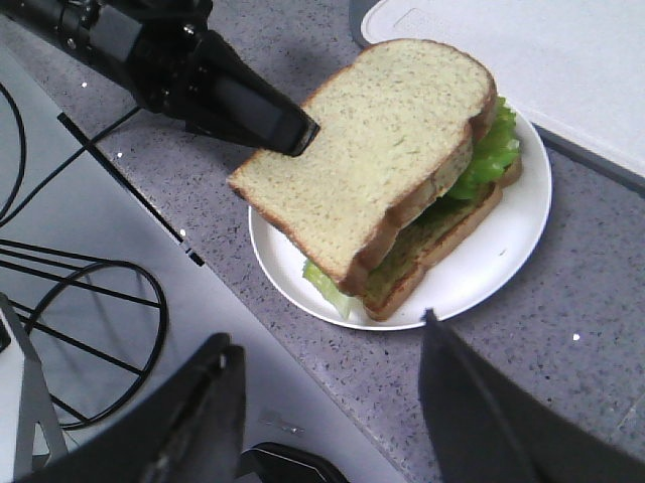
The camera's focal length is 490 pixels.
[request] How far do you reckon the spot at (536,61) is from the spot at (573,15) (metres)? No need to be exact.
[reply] 0.05
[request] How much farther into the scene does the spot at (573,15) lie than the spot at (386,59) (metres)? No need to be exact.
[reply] 0.05
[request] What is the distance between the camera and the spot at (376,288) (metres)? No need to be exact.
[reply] 0.27
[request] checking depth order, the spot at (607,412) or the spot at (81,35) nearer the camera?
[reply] spot at (607,412)
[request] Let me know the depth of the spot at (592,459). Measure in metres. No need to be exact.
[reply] 0.06
